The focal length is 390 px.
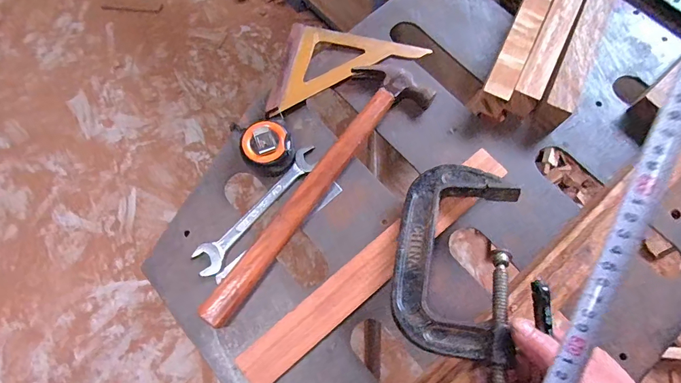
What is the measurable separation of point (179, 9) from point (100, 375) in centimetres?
130.7

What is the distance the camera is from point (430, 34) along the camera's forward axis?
0.520 metres

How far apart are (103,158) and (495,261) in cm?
137.2

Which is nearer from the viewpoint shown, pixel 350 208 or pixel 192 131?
pixel 350 208

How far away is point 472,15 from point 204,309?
49.6 centimetres

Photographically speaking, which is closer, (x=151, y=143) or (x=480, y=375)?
(x=480, y=375)

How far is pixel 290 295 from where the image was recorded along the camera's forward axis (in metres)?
0.417

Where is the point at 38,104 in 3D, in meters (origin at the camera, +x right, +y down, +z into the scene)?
(-1.086, -0.314, 1.386)

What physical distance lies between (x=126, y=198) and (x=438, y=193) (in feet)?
3.940

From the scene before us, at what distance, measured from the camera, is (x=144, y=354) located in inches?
45.07

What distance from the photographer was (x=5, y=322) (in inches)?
45.65

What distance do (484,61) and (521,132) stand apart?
10.7 cm

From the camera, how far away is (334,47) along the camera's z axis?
50.4 cm

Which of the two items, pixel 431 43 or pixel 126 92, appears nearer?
pixel 431 43

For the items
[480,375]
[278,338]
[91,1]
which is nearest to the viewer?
[480,375]

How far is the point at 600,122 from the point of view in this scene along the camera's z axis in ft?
1.536

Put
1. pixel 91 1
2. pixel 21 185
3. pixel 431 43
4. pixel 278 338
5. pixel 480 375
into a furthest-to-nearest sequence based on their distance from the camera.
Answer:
1. pixel 91 1
2. pixel 21 185
3. pixel 431 43
4. pixel 278 338
5. pixel 480 375

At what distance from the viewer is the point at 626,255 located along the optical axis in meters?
0.218

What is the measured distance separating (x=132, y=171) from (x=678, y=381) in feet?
5.724

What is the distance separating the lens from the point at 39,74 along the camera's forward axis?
1418mm

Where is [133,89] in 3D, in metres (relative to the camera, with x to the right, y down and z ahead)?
(-0.753, -0.370, 1.402)

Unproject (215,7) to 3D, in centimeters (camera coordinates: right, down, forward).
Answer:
(-48.7, -71.8, 150.5)

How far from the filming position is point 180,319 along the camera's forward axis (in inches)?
16.09
